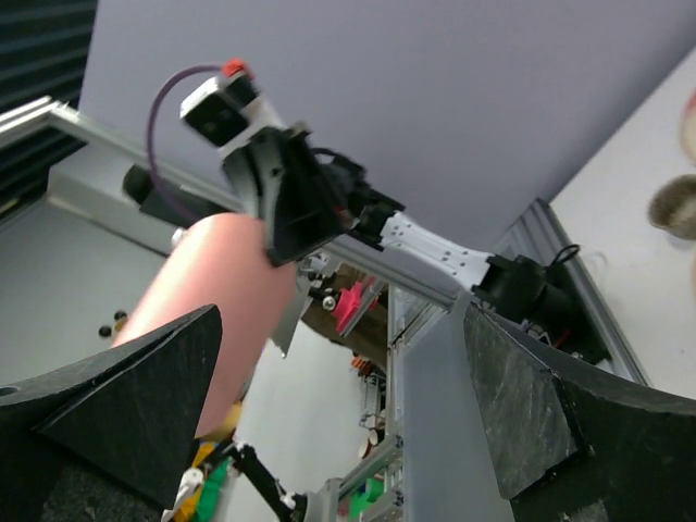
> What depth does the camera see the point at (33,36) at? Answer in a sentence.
The depth is 256.2 cm.
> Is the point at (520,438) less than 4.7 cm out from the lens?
no
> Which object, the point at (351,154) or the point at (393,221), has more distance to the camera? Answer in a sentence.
It's the point at (351,154).
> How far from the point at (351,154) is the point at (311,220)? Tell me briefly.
roughly 53.2 cm
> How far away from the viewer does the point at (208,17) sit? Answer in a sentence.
It's 71.0 cm away.
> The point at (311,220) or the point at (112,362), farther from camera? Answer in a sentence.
The point at (311,220) sits farther back.
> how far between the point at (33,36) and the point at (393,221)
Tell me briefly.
About 303.4 cm apart.
